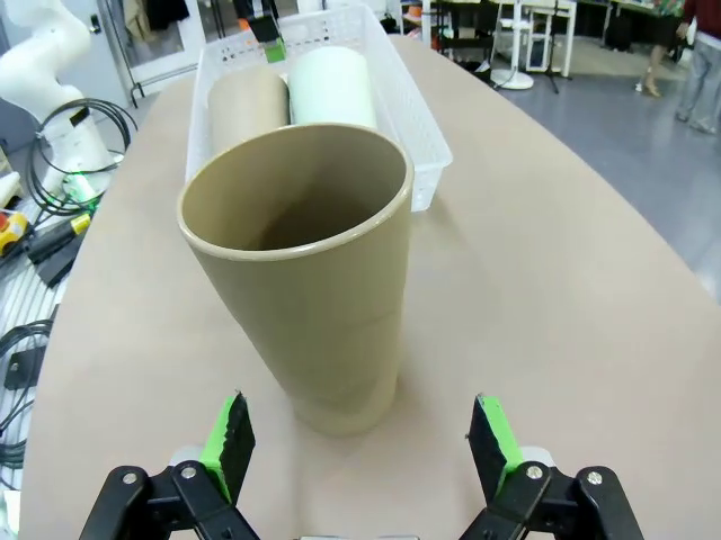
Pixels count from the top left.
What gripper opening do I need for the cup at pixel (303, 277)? approximately 7.4 centimetres
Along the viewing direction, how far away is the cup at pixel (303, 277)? approximately 12.3 centimetres
